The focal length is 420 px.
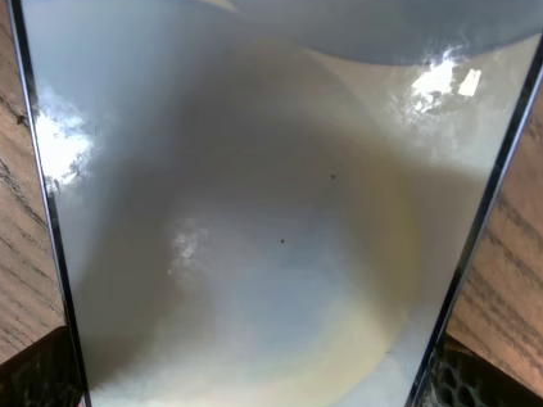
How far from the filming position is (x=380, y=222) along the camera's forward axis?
0.078m

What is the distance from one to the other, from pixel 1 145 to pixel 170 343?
51 mm

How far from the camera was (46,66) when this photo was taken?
6.6 centimetres

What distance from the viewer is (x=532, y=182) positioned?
79 millimetres

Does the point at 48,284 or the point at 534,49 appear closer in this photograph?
the point at 534,49

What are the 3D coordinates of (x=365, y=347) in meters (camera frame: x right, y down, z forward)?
(0.020, 0.031, 0.090)

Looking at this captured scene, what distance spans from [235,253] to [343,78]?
0.037 metres

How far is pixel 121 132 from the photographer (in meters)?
0.070

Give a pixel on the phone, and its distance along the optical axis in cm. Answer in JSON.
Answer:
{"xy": [257, 230], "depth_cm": 7.8}

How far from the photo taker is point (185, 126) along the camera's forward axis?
2.74 inches

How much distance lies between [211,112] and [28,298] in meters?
0.061

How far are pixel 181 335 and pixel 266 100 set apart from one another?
52 millimetres

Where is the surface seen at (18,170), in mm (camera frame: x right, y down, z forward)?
(-48, -6, 76)

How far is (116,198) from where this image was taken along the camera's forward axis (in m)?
0.075

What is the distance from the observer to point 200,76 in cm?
6.6

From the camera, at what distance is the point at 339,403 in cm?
9.6
